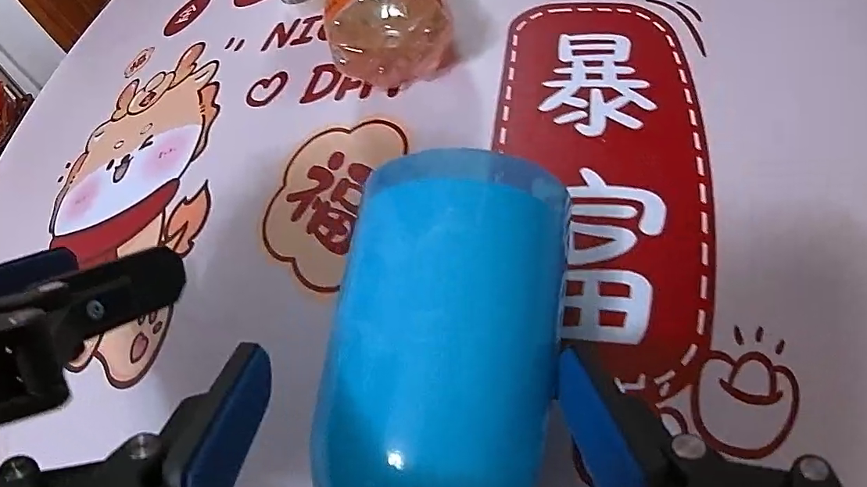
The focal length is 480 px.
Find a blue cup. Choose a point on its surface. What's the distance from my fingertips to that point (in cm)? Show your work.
Where the fingertips would meet: pixel (417, 354), depth ≈ 12.9 cm
Blue cup: pixel (440, 363), depth ≈ 11.1 cm
Ahead = object depth - fingertip depth = 11.1 - 12.9 = -1.8 cm
Right of the fingertips ≈ 0.5 cm
Down from the fingertips ≈ -0.3 cm
Total distance = √(ahead² + right² + down²) = √((-1.8)² + 0.5² + (-0.3)²) = 1.9 cm
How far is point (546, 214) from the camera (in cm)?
13.3
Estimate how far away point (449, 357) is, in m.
0.111
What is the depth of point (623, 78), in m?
0.206
